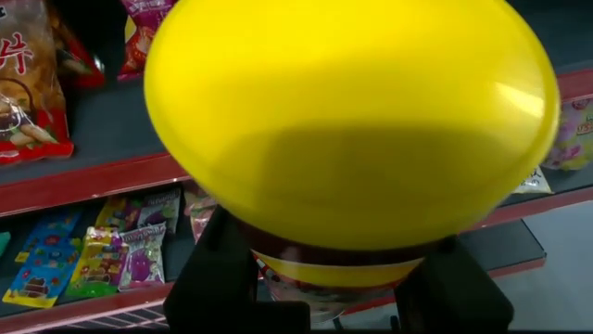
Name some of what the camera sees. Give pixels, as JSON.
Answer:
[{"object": "yellow-lidded can", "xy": [351, 121]}]

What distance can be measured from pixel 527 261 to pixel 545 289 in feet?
0.532

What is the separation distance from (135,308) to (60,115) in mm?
469

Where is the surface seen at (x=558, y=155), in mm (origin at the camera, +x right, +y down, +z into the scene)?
(653, -53, 748)

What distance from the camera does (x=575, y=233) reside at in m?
1.218

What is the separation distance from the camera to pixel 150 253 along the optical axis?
0.691 metres

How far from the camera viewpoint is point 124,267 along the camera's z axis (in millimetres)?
702

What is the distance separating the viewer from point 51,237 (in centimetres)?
77.9

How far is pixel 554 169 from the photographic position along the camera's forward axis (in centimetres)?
77.8

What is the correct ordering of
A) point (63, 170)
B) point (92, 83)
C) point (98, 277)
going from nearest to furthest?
point (63, 170), point (92, 83), point (98, 277)

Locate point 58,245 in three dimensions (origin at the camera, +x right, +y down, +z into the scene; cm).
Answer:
(-62.9, 18.0, 76.7)

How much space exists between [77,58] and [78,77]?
0.088 ft

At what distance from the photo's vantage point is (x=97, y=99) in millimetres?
431

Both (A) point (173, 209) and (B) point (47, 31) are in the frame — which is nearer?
(B) point (47, 31)

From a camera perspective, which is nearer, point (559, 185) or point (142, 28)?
point (142, 28)

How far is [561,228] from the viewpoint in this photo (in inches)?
48.25

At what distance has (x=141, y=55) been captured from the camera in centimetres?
42.1

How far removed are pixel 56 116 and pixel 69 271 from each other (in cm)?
54.2
